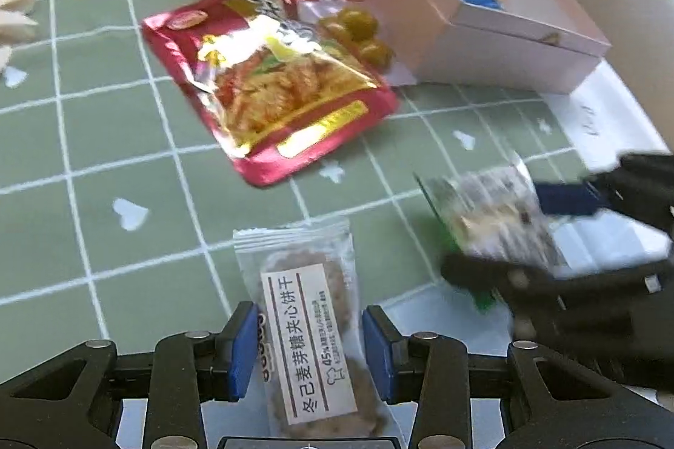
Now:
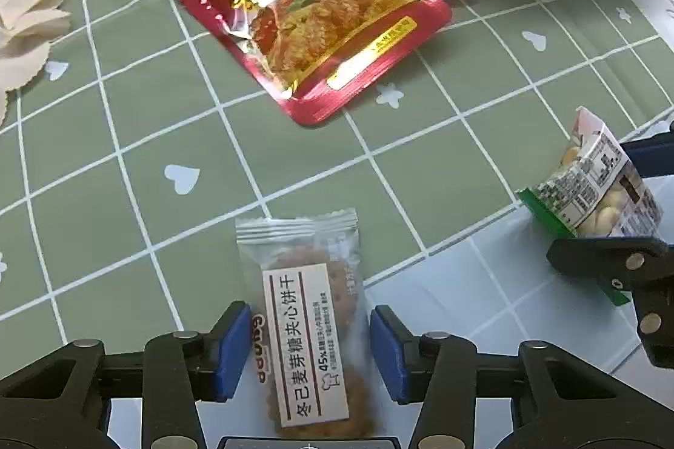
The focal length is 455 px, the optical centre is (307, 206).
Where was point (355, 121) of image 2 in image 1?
[299, 189]
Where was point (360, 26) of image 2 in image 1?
[316, 102]
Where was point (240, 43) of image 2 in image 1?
[201, 94]
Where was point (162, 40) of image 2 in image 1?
[124, 74]
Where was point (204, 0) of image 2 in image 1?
[171, 45]
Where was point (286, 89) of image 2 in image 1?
[238, 148]
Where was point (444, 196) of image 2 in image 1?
[373, 269]
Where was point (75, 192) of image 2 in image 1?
[17, 206]
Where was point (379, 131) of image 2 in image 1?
[319, 201]
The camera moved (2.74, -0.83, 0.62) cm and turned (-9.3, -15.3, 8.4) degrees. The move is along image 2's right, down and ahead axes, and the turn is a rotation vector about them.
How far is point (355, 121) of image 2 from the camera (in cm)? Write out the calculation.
Match in image 1: (299, 189)
Lens distortion: small
Without the rotation = (299, 189) rotated by (9.3, 15.3, -8.4) degrees = (416, 104)
Disparity in x = 416 − 355 = 61 px
Pixels from centre = 416 − 307 = 109 px
Depth = (focal length × move right − pixels from centre × move ahead) ÷ disparity = (455 × 2.74 − 109 × 0.62) ÷ 61 = (1246.7 − 67.58) ÷ 61 = 1179.12 ÷ 61 = 19.3 cm
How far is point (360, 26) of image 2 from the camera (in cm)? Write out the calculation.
Match in image 1: (316, 102)
Lens distortion: too large to triangulate
Depth ≈ 20.3 cm
